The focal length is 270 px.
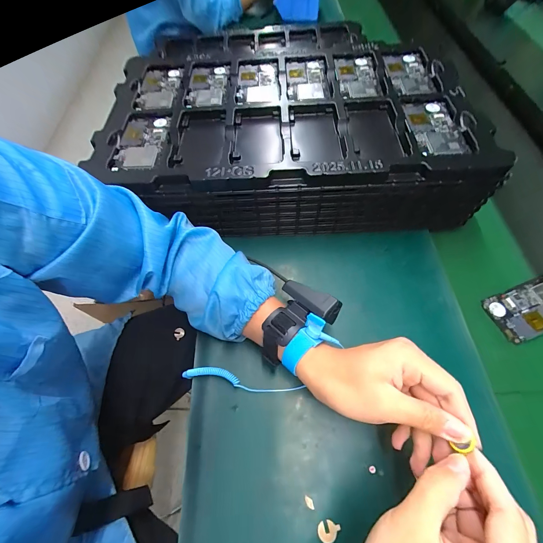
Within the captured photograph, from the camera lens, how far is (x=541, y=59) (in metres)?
1.076

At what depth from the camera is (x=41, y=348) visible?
236 millimetres

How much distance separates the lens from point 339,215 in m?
0.404

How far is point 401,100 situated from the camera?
1.369 ft

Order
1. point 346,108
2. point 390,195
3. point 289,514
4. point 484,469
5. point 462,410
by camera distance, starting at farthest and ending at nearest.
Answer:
point 346,108 → point 390,195 → point 289,514 → point 462,410 → point 484,469

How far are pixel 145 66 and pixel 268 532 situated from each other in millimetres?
626

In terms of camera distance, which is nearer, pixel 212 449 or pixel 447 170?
pixel 212 449

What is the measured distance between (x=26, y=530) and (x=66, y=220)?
0.866 ft

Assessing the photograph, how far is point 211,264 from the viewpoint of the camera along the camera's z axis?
0.338m

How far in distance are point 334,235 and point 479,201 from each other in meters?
0.209

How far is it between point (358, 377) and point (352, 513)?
15.3 centimetres

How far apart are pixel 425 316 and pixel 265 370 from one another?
0.807 ft

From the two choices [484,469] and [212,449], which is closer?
[484,469]

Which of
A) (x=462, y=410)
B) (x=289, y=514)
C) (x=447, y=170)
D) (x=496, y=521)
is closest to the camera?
(x=496, y=521)

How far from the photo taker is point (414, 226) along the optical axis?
16.80 inches

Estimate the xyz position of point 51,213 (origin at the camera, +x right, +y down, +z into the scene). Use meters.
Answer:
(-0.189, -0.050, 0.230)

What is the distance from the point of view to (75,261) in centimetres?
25.1

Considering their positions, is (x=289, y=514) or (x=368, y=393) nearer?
(x=368, y=393)

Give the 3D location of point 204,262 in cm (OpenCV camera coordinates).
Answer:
(-8.5, -1.1, 33.8)

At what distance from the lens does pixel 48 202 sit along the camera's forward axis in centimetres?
22.7

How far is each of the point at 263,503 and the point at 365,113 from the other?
0.541 meters

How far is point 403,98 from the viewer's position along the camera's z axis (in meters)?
0.420

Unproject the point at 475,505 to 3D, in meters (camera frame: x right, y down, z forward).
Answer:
(0.154, 0.176, 0.201)
